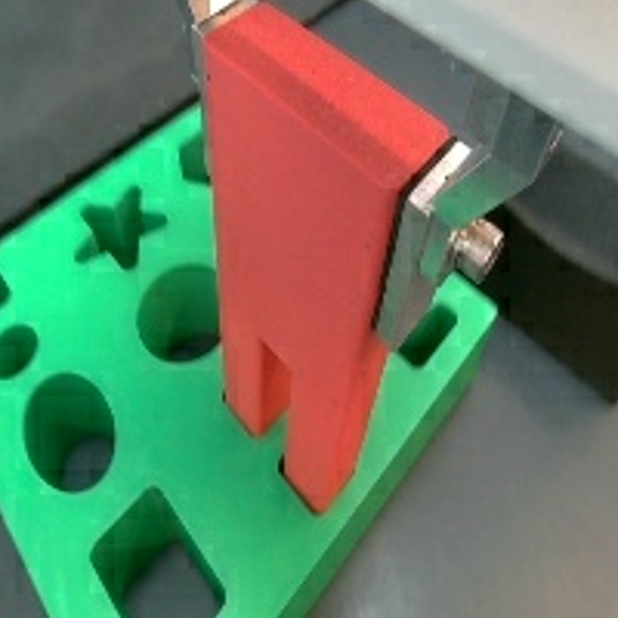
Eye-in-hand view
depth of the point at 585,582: 243 mm
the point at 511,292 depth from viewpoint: 310 mm
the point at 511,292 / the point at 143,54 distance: 322 mm
